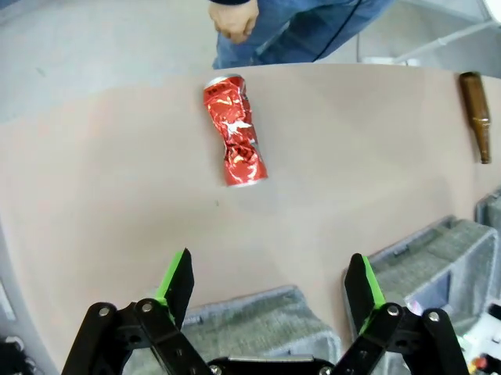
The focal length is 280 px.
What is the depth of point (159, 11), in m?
1.07
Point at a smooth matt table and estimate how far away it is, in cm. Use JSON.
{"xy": [352, 171], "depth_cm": 39.9}
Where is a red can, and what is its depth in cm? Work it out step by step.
Position in the image: (235, 131)
Endpoints: (220, 77), (246, 184)
Apparent size = sqrt((246 - 220)**2 + (184 - 77)**2) = 110 px
Physical size ~ 12.8 cm
Depth = focal length * physical size / apparent size = 280 * 12.8 / 110 = 32.6 cm
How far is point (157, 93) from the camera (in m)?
0.34
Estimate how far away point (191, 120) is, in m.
0.35
